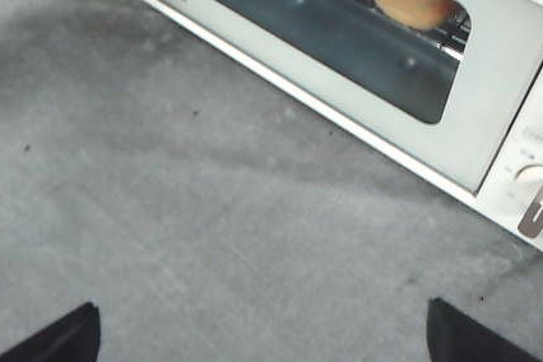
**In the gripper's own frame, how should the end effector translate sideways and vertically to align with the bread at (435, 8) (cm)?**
8.6 cm to the right; 4.9 cm up.

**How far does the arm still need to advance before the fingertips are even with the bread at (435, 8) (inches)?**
7.8 in.

